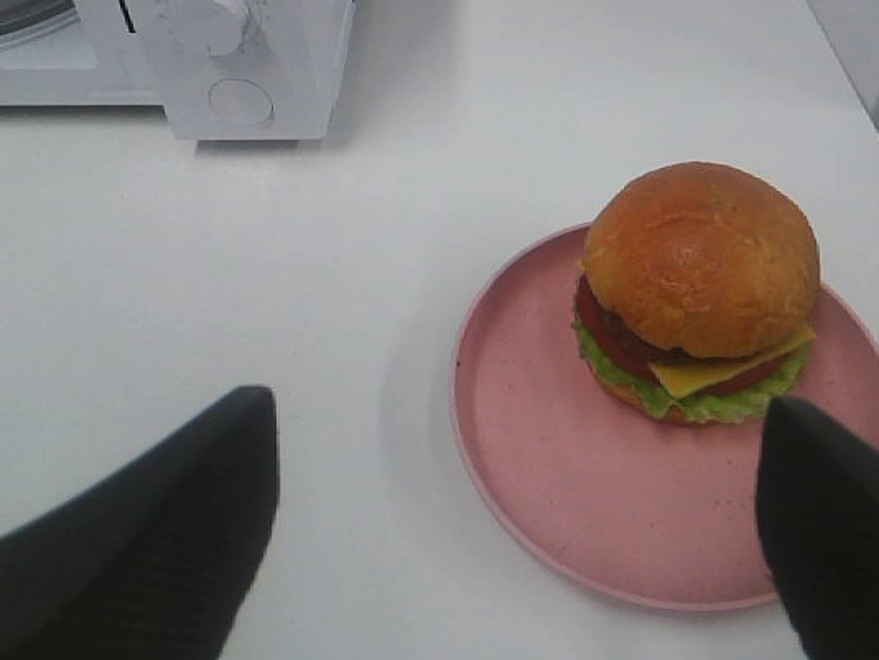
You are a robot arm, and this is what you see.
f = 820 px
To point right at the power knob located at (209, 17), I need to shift 6.1 in to the left and 1.0 in up.
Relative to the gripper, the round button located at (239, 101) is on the left.
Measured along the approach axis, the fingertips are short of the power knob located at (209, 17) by 13.3 in.
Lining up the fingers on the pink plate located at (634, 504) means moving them 1.9 in to the right and 6.4 in down.
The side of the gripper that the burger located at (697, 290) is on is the right.
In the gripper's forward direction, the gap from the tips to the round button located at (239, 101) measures 15.0 in.
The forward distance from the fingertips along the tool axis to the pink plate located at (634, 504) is 7.4 in.
